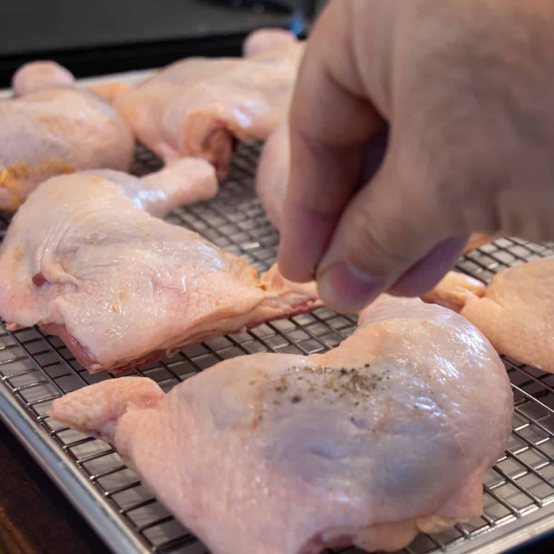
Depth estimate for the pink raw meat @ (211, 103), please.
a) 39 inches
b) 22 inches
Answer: a)
